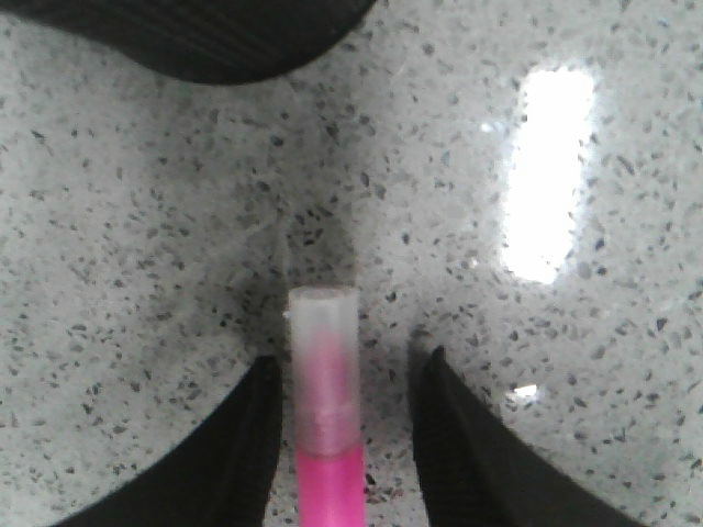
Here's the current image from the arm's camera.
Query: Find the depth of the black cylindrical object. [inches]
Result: 3.4
